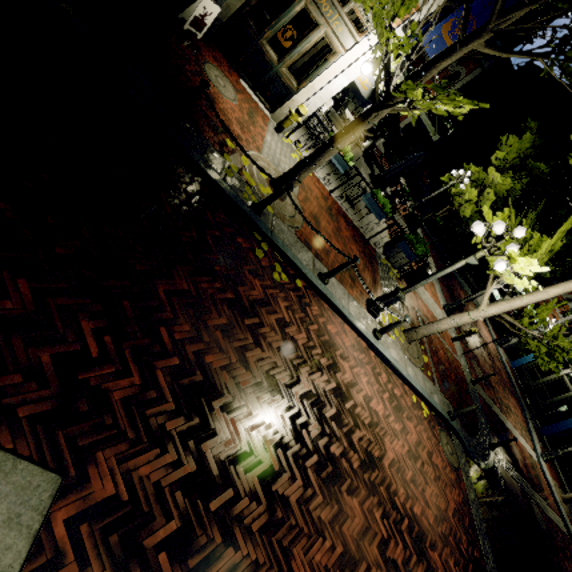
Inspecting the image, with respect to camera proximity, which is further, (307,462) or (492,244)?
(492,244)

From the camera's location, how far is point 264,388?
5.61 m

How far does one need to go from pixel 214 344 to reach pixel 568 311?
3068 centimetres

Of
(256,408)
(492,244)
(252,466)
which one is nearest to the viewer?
(252,466)

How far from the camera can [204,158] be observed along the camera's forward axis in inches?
278

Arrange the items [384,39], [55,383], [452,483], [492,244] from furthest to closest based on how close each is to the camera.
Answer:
[452,483] > [492,244] > [384,39] > [55,383]

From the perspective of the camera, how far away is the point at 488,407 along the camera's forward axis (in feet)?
53.5

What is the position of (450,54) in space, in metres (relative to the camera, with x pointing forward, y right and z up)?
(7.19, 2.81, 3.96)

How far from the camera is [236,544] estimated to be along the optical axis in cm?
409

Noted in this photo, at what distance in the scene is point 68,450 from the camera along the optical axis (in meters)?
3.32

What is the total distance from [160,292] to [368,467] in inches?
172

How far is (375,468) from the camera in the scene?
273 inches

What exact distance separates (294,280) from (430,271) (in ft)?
24.9

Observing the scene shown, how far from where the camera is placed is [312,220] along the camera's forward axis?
9.90 metres

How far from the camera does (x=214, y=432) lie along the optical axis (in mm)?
4555

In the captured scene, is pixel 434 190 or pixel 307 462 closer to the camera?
pixel 307 462

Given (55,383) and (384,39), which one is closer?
(55,383)

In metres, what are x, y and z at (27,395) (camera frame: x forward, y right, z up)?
(3.28, -1.93, -0.82)

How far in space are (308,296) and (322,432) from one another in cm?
268

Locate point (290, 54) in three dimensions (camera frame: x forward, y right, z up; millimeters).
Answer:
(10216, 111, 5527)

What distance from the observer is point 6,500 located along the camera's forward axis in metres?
2.85

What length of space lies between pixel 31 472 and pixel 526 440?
71.8 ft

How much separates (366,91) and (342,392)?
9.30 meters
